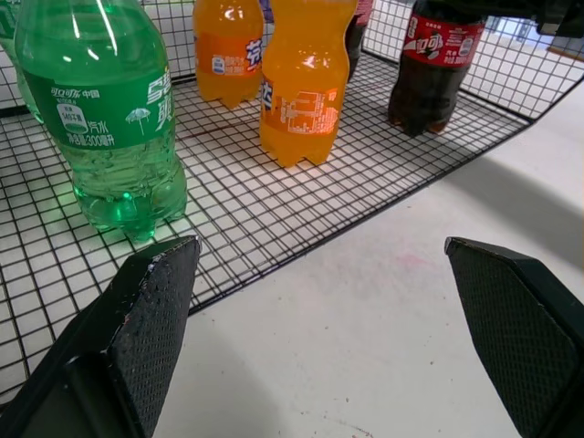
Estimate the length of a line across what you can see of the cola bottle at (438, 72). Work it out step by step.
Actual size: about 5.4 cm
Opposite edges: (400, 61), (461, 80)
Apparent size = sqrt((461 - 400)^2 + (80 - 61)^2) = 64 px
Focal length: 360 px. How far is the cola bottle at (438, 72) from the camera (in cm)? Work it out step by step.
Depth = focal length * actual size / apparent size = 360 * 5.4 / 64 = 30.4 cm
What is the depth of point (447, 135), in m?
0.349
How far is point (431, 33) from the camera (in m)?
0.281
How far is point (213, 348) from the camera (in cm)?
16.9
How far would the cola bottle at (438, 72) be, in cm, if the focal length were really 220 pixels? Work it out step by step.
Depth = focal length * actual size / apparent size = 220 * 5.4 / 64 = 18.6 cm
